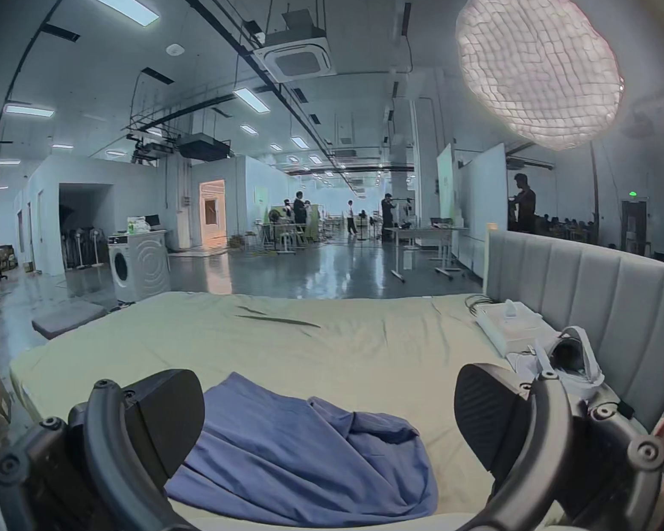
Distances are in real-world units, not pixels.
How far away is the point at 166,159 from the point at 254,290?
21.524ft

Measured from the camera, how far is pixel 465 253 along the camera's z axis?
3.787m

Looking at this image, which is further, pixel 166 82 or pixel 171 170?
pixel 171 170

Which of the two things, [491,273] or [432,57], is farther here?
[432,57]

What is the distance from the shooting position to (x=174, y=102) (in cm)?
499.1

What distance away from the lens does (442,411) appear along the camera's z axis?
45.2cm

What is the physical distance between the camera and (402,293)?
280.2cm

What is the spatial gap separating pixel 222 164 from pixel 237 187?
3.325 feet

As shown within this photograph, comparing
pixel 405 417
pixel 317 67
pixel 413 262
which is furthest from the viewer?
pixel 413 262

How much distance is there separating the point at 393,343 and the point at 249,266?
4.413m

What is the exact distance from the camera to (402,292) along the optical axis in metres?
2.838

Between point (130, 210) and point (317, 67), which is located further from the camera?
point (130, 210)

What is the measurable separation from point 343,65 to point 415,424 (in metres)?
7.131

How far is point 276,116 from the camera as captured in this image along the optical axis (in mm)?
6336

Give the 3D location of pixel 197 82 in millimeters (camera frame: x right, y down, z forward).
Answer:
(-3502, -4779, 4485)

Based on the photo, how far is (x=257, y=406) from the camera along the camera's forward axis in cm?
47.9

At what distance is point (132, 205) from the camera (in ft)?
18.071

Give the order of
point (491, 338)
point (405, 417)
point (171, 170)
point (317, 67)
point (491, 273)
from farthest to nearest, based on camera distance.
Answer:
1. point (171, 170)
2. point (317, 67)
3. point (491, 273)
4. point (491, 338)
5. point (405, 417)

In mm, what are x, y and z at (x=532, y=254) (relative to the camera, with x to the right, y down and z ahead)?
(783, -37, 738)

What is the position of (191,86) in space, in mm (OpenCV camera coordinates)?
(-3744, -4776, 4609)

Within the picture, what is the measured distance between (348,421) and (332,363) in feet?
0.951

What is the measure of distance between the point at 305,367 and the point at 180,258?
6330 mm

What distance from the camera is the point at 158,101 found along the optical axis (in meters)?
4.818
